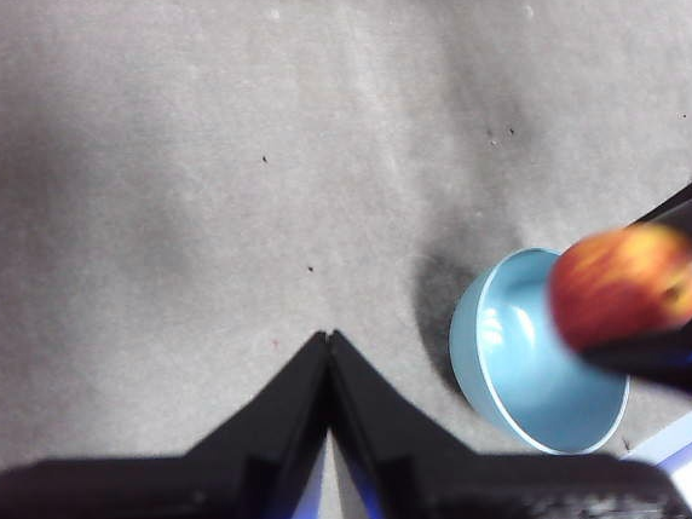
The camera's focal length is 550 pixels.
Moving forward 100mm along where it's aimed, does the hand stay short of the bowl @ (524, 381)?
Yes
Moving forward 60mm along where it's aimed, does the hand stay short of the apple?
Yes
Tell me whether the apple is left or right of the end effector. Answer in a sentence.
Horizontally, the apple is offset from the gripper to the right.
In the wrist camera image, what side-to-side and up-down translation aligns the tool tip with the bowl? A rough figure will do. Answer in a sentence.
The end effector points straight at the bowl after shifting 133mm right and 152mm down.
